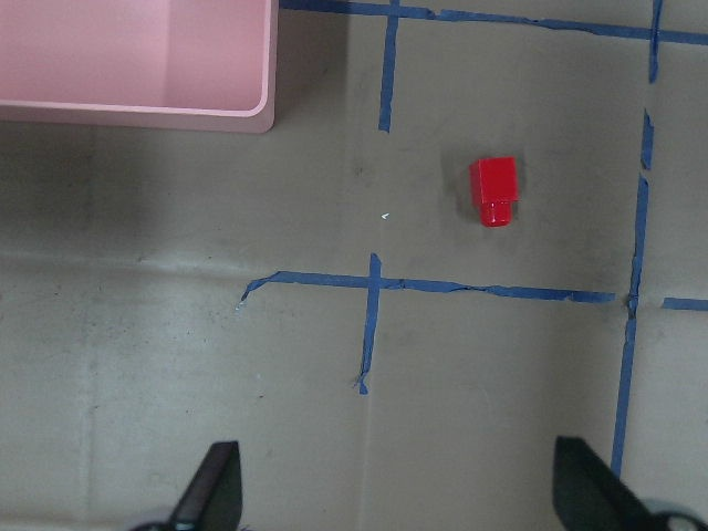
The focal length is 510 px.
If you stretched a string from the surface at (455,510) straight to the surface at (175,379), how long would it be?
It comes to 28.3 cm.

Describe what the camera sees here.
The camera looks down on a worn, brownish-grey surface marked with strips of blue tape. A small red object lies to the right of center in the upper half, and part of a pink container shows in the top left corner. Two dark gripper fingers reach in from the bottom edge.

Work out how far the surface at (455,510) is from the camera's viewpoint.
Roughly 47.6 cm from the viewpoint.

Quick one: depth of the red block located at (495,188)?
42.7 cm.

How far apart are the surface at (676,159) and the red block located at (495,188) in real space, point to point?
I'd say 18.1 cm.

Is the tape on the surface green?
No, the tape on the surface is blue.

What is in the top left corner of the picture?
Part of a pink plastic bin or tray

